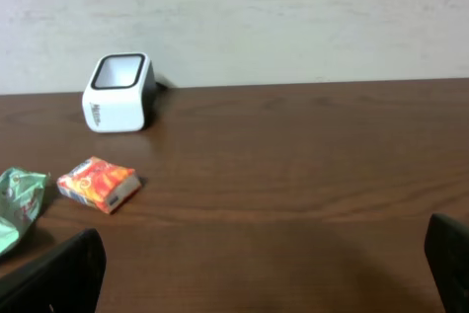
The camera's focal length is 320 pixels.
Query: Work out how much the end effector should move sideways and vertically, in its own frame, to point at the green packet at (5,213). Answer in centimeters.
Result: left 23.3 / down 11.9
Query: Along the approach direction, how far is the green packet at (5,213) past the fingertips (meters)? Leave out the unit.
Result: 0.163
